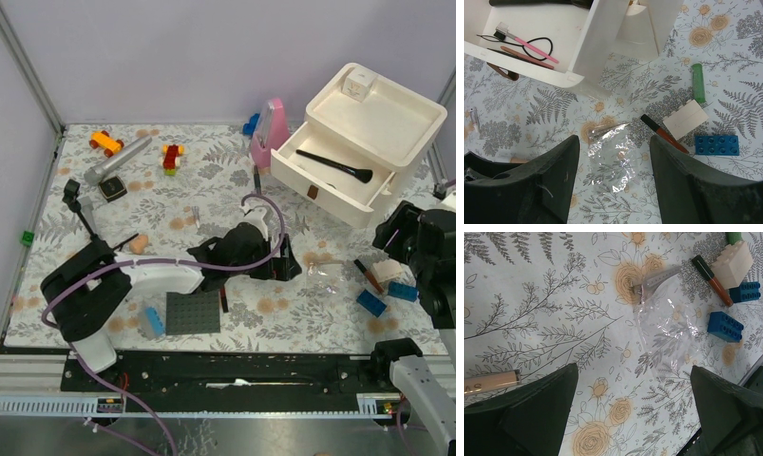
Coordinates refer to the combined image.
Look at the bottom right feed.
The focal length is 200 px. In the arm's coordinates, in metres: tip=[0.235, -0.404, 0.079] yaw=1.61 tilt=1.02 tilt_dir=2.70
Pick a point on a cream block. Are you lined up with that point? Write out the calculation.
Cream block: at (732, 264)
Spot straight below the gripper: (595, 363)
Error right in the picture ≈ 0.191 m
Error up in the picture ≈ 0.133 m
Picture right, in the arm's axes = (cos(yaw), sin(yaw)) = (cos(1.61), sin(1.61)) = (-0.039, 0.999)
Picture up, in the arm's axes = (-sin(yaw), cos(yaw)) = (-0.999, -0.039)
Move = error right × picture right + error up × picture up = 0.191 × (-0.039, 0.999) + 0.133 × (-0.999, -0.039) = (-0.140, 0.186) m
Goal = tip + move = (0.235, -0.404) + (-0.140, 0.186) = (0.095, -0.218) m
Length of the move = √((-0.140)² + 0.186²) = 0.233 m
Lined up (within 0.02 m)? 0.233 ≥ 0.02, so no
